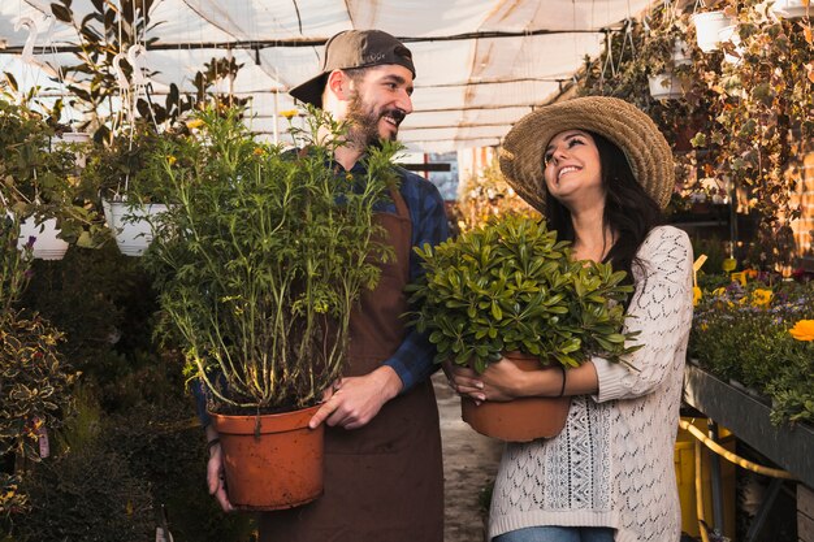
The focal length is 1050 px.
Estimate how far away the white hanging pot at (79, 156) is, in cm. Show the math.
Endpoints: (54, 141), (89, 141)
Physical span ≈ 11.7 cm
Span in the image = 89 - 54 = 35 px
Depth = focal length · physical span / span in the image = 1050 · 11.7 / 35 = 351.0 cm
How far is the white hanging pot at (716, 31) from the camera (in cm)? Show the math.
Endpoints: (694, 26), (734, 26)
Physical span ≈ 17.1 cm
Span in the image = 734 - 694 = 40 px
Depth = focal length · physical span / span in the image = 1050 · 17.1 / 40 = 448.9 cm
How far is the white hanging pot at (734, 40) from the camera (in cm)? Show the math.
Endpoints: (726, 26), (737, 63)
Physical span ≈ 16.0 cm
Span in the image = √((737 - 726)² + (63 - 26)²) = 39 px
Depth = focal length · physical span / span in the image = 1050 · 16.0 / 39 = 430.8 cm
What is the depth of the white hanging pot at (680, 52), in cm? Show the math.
Endpoints: (678, 38), (678, 66)
Physical span ≈ 13.8 cm
Span in the image = 66 - 38 = 28 px
Depth = focal length · physical span / span in the image = 1050 · 13.8 / 28 = 517.5 cm
